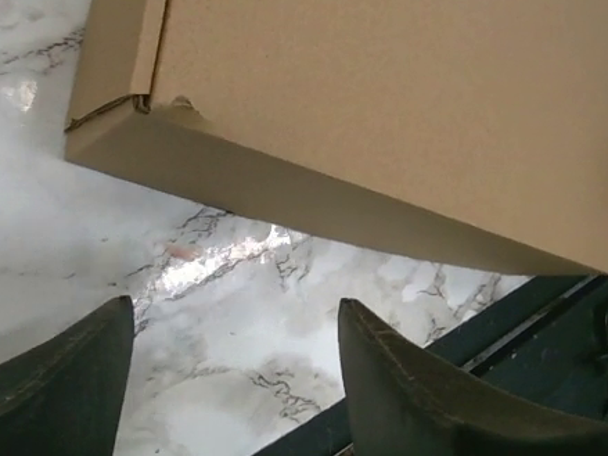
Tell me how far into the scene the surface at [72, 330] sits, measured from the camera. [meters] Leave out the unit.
0.112
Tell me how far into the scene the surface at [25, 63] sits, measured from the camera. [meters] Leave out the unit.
0.165
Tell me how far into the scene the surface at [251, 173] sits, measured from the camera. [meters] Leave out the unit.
0.164
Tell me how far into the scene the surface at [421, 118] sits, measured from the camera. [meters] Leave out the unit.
0.185
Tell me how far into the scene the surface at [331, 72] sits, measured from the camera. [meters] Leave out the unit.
0.160
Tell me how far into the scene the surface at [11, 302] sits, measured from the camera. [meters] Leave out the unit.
0.163
